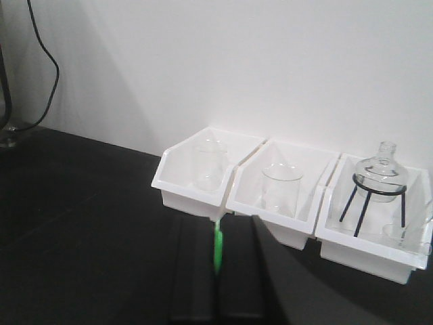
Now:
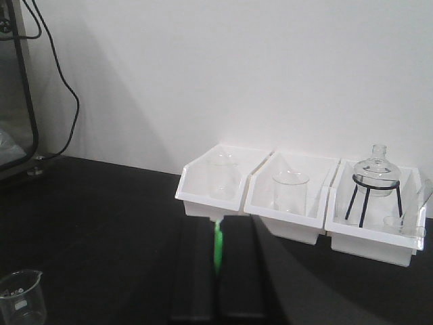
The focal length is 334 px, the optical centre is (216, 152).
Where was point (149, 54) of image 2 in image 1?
[135, 20]
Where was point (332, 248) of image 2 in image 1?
[321, 255]
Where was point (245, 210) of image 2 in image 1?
[227, 207]
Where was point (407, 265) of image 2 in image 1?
[405, 282]
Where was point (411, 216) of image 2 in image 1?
[416, 228]
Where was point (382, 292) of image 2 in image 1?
[374, 314]
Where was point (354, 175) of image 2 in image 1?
[355, 175]
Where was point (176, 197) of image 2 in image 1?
[152, 185]
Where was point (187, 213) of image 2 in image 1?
[164, 204]
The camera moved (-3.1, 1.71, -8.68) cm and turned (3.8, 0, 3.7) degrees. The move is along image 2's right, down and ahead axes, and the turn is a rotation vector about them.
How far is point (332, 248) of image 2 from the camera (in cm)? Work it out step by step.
Match in image 1: (321, 255)
Lens distortion: small
Without the rotation = (321, 255) rotated by (-3.8, 0, -3.7) degrees = (331, 273)
Disparity in y = 273 - 248 = 25 px
Pixels from centre = 273 - 152 = 121 px
Depth = (focal length * move down - pixels from centre * move ahead) / disparity = (334 * 1.71 - 121 * (-8.68)) / 25 = (571.14 - (-1050.28)) / 25 = 1621.42 / 25 = 64.9 cm
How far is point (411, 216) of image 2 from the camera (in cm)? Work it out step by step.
Match in image 1: (416, 228)
Lens distortion: small
Without the rotation = (416, 228) rotated by (-3.8, 0, -3.7) degrees = (425, 238)
Disparity in y = 238 - 216 = 22 px
Pixels from centre = 238 - 152 = 86 px
Depth = (focal length * move down - pixels from centre * move ahead) / disparity = (334 * 1.71 - 86 * (-8.68)) / 22 = (571.14 - (-746.48)) / 22 = 1317.62 / 22 = 59.9 cm
